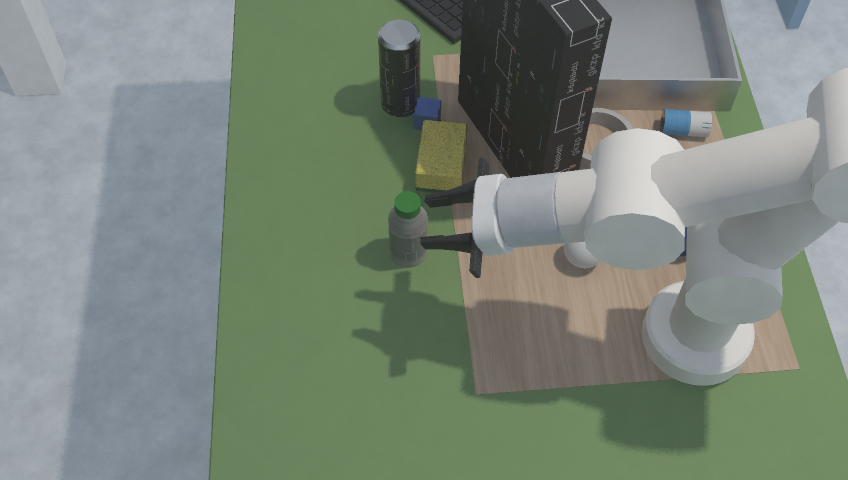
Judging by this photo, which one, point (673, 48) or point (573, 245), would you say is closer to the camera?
point (573, 245)

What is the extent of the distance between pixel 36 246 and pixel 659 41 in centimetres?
138.5

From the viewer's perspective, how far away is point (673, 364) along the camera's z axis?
1.102m

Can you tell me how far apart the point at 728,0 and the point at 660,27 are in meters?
1.239

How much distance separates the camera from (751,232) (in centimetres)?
93.5

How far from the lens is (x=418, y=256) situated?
1194 millimetres

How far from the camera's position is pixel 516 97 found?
1168 mm

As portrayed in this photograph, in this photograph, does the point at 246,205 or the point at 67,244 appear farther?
the point at 67,244

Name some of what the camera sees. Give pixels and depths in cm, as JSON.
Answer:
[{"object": "block", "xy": [426, 111], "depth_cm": 130.5}, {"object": "sponge", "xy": [441, 156], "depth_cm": 125.4}]

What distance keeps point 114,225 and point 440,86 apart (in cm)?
105.6

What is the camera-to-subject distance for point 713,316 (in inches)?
39.91

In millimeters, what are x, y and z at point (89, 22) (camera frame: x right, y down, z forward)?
(-835, -543, 2494)

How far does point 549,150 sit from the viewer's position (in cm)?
115.0

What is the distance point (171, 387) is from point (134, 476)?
185 millimetres

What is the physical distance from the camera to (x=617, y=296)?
3.892ft

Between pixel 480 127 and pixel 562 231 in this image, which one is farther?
pixel 480 127

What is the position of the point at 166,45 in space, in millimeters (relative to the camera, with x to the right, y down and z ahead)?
(-632, -477, 2451)

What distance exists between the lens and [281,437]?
3.562ft
